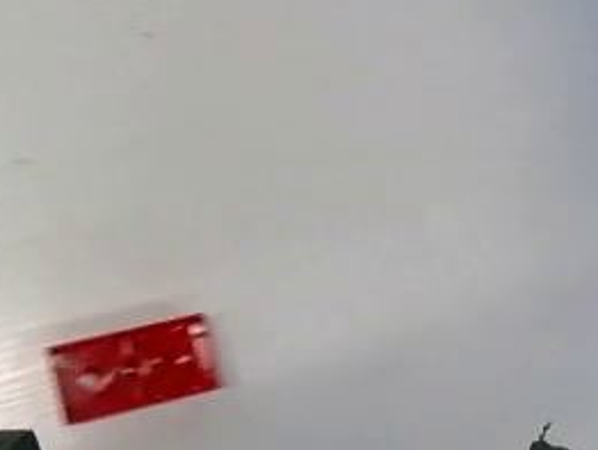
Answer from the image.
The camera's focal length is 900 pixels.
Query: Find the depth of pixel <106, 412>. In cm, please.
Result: I'd say 35 cm.
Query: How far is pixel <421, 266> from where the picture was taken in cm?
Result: Pixel <421, 266> sits about 41 cm away.
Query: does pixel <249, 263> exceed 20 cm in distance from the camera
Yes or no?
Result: Yes.
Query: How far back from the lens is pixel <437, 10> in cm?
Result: Roughly 44 cm from the viewpoint.
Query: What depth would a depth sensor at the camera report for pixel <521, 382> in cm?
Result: It's 41 cm away.
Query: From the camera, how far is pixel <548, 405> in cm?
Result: Its depth is about 41 cm.
